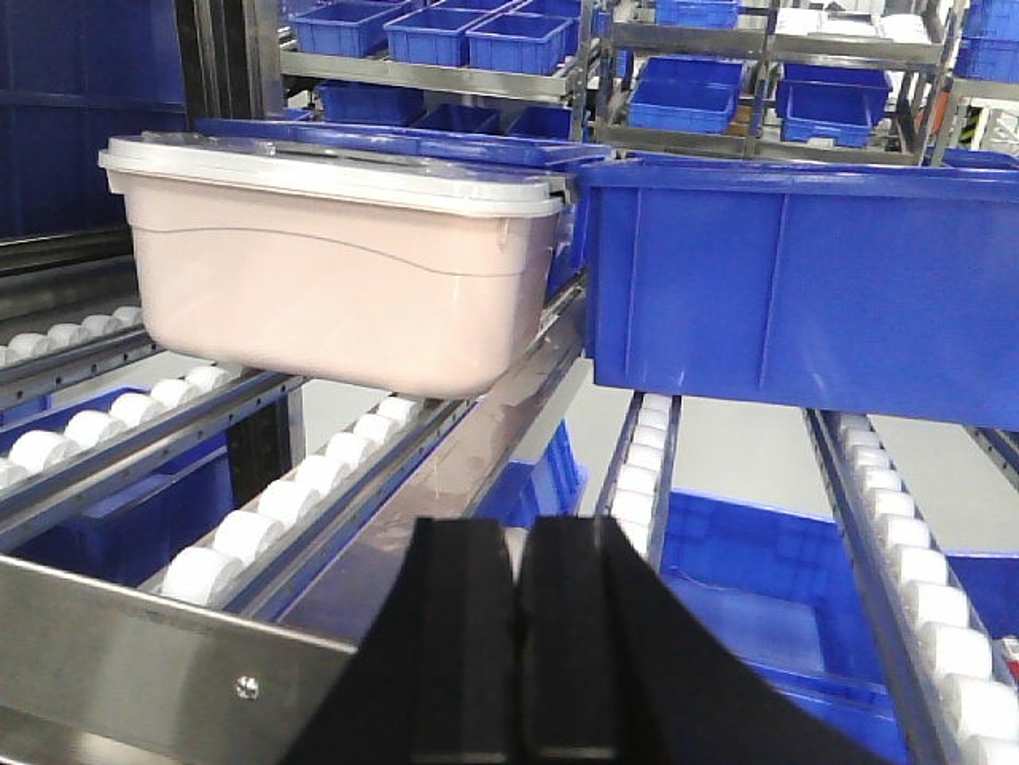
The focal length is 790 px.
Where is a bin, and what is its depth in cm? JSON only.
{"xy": [335, 265], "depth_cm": 50.9}
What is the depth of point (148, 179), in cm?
52.0
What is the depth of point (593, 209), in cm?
57.3
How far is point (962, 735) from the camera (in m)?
0.293
